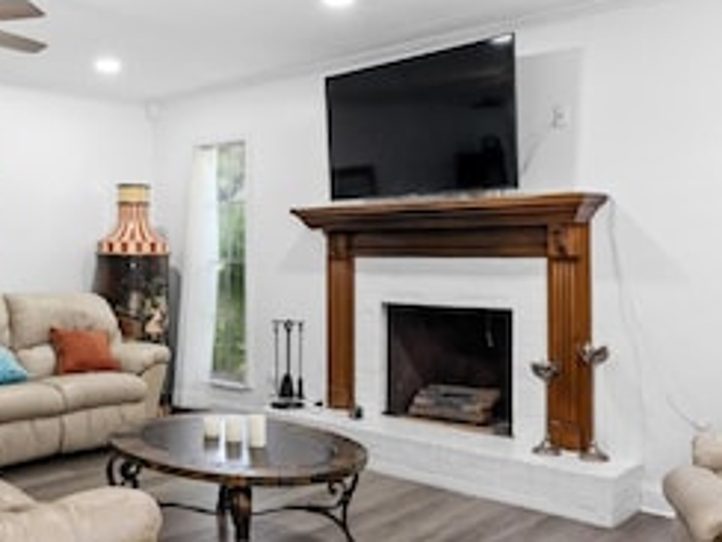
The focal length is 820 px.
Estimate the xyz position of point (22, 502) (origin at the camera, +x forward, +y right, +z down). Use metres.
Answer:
(2.66, -1.12, 0.76)

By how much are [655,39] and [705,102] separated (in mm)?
422

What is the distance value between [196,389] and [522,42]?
12.2ft

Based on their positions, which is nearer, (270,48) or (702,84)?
(702,84)

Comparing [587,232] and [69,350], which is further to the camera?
[69,350]

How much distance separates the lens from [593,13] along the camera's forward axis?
14.6 ft

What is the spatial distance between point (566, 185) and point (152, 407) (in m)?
3.14

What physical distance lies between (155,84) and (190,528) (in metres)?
3.68

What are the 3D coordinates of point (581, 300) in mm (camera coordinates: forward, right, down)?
(4458, 1156, 149)

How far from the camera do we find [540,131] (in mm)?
4682

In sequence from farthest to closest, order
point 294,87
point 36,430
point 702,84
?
point 294,87 > point 36,430 > point 702,84

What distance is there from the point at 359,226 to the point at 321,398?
50.9 inches

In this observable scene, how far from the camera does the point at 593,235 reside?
14.8 feet

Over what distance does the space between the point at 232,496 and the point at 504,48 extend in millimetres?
2708

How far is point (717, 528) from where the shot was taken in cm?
281

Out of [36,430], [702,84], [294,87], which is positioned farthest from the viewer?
[294,87]

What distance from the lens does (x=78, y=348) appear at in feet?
18.2

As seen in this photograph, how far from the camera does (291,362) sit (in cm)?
596

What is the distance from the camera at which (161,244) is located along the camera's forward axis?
642cm

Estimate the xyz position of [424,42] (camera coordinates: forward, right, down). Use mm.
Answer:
(5134, 384, -1434)

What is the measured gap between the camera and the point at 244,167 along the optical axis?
247 inches

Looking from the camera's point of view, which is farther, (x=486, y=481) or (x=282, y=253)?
(x=282, y=253)

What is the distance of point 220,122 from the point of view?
6.43 m
